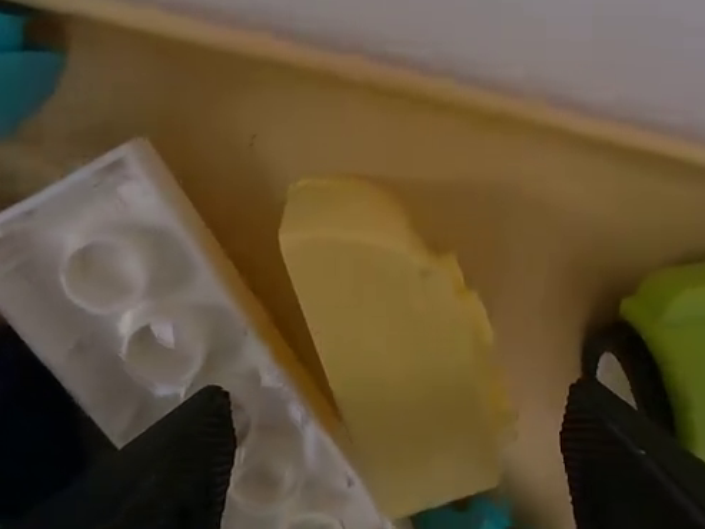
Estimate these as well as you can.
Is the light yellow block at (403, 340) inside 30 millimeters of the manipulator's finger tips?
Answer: yes
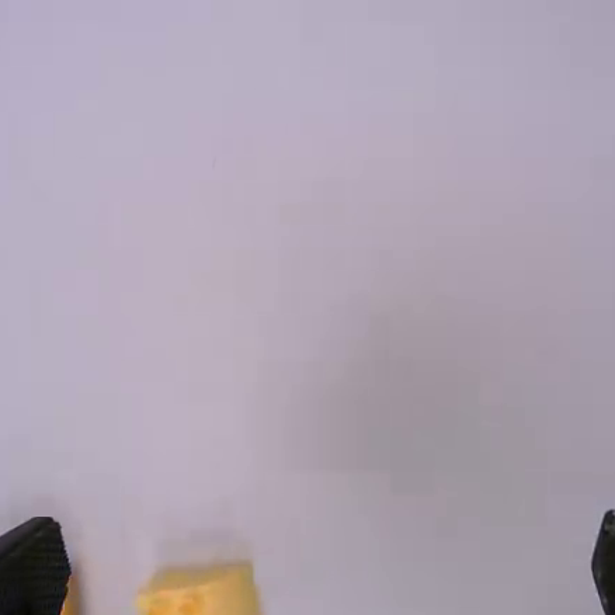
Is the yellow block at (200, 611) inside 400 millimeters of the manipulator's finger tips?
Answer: yes
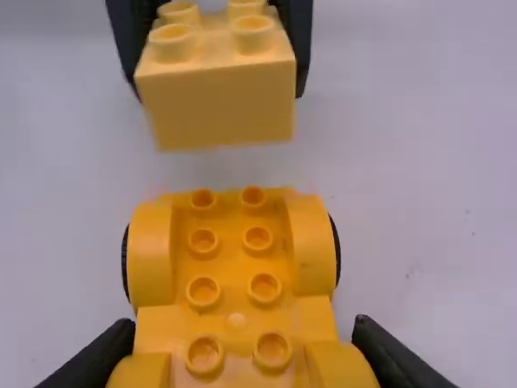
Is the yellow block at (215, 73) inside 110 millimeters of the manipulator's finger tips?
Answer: yes
